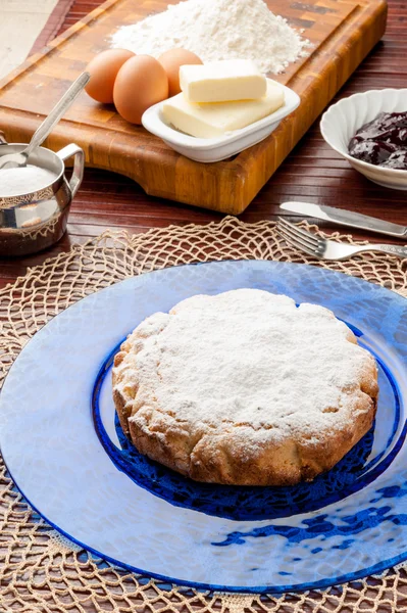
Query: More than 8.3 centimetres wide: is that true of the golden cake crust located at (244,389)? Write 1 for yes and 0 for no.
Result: 1
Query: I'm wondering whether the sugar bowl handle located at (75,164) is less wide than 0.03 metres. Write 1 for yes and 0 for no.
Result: 1
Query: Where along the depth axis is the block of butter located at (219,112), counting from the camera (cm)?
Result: About 98.0 centimetres.
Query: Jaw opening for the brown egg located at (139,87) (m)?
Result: About 0.046 metres.
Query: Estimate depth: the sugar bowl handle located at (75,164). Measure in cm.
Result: About 98.8 centimetres.
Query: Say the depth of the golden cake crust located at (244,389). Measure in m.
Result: About 0.745 metres.
